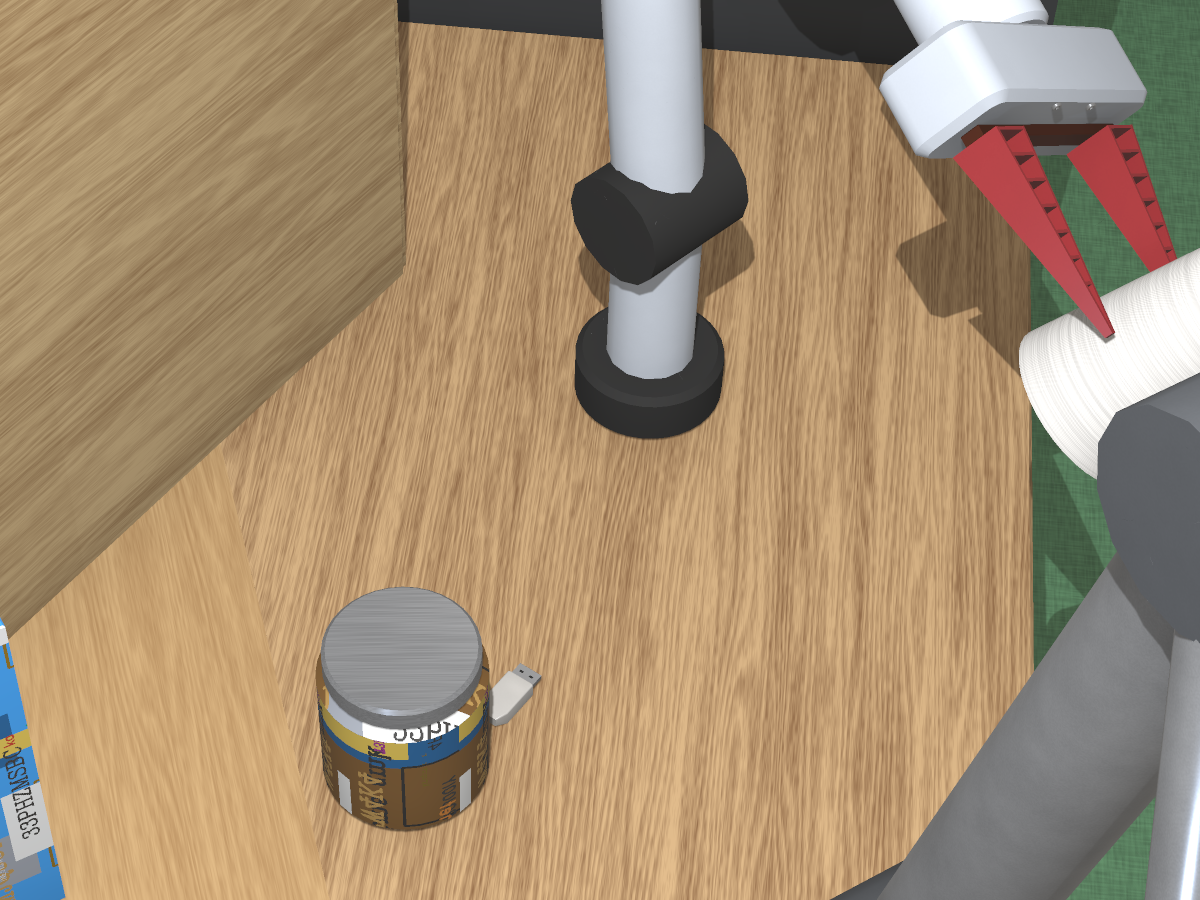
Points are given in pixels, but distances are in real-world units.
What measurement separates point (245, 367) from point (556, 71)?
356mm

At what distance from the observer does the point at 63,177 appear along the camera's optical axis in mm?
1297

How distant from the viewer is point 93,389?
1407mm

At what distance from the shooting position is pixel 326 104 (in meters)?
1.473

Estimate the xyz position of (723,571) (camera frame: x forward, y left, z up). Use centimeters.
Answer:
(149.7, -6.8, -6.7)

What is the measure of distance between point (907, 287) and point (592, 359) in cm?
22.0

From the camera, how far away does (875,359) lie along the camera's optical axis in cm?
160.7

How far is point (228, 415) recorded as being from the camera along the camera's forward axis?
5.055 ft

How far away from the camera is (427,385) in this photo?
1582 mm

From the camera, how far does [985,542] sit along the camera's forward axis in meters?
1.516

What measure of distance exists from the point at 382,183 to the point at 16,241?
0.322 m

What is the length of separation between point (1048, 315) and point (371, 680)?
149.4 cm

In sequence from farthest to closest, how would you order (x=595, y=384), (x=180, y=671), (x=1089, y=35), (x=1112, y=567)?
(x=595, y=384)
(x=180, y=671)
(x=1089, y=35)
(x=1112, y=567)

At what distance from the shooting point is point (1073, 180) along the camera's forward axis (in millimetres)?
2810

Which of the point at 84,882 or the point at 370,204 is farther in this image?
the point at 370,204

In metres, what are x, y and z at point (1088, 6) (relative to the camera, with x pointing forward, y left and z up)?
(2.998, -0.543, 0.493)

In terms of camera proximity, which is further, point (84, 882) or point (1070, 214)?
point (1070, 214)
